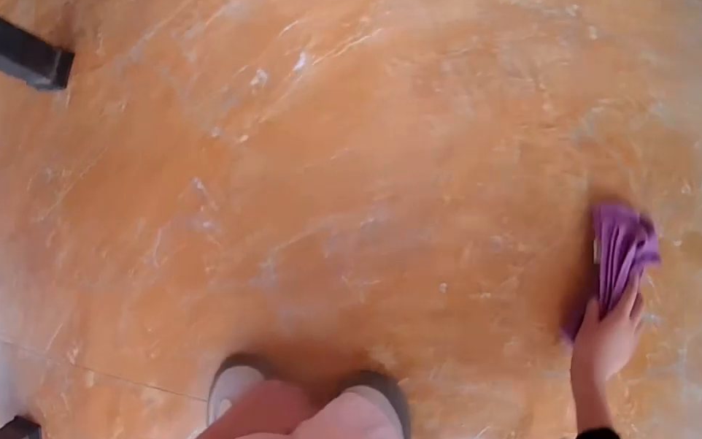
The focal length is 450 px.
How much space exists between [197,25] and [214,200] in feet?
0.81

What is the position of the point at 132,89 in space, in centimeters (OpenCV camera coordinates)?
(-28.2, -18.5, 53.5)

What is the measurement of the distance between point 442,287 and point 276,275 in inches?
7.63

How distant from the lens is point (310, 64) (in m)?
0.53

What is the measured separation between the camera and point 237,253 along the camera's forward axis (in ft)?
1.70

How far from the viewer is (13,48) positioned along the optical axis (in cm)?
42.4

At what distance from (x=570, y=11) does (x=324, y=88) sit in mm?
380

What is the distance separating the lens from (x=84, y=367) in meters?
0.51

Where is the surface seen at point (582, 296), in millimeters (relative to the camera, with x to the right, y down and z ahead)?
(297, 84, 513)

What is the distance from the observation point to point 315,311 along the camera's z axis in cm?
51.0

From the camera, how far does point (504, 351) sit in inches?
20.06

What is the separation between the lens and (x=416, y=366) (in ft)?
1.66

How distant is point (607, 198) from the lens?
0.52m

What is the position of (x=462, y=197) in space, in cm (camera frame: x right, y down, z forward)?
(13.1, -2.9, 52.0)

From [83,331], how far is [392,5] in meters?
0.60

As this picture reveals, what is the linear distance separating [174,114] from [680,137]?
71.0 centimetres

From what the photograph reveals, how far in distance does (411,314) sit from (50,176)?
0.52 metres

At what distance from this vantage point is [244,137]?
1.735 ft
